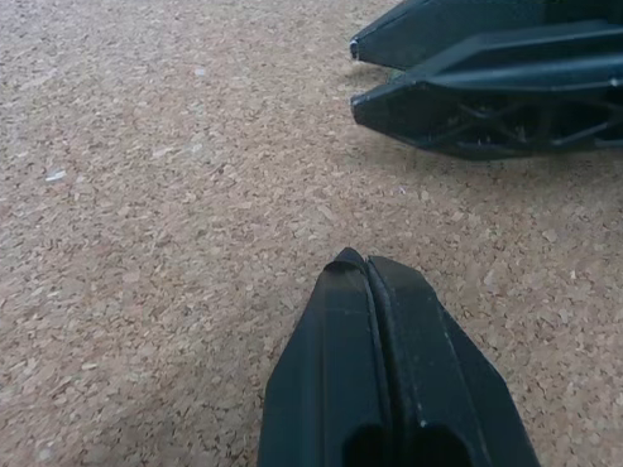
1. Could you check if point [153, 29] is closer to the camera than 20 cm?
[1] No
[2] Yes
[2]
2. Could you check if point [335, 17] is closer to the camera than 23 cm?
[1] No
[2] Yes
[2]
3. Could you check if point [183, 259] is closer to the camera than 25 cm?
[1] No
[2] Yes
[2]
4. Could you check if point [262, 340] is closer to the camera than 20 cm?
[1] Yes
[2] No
[1]
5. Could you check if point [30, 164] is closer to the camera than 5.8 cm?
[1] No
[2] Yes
[1]
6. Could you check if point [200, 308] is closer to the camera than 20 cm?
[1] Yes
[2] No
[1]
